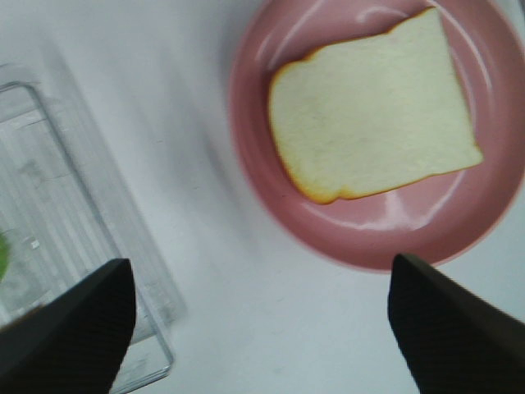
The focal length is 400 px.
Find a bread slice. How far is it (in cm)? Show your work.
Position in the image: (369, 114)
Edge pixels: (274, 141), (459, 84)
Size in the image = sqrt((459 - 274)^2 + (141 - 84)^2) = 194 px
Physical size: about 12.5 cm
Distance from the camera = focal length * physical size / size in the image = 400 * 12.5 / 194 = 25.8 cm
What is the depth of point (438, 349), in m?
0.094
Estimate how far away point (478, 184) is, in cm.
29.1
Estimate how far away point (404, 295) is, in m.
0.111
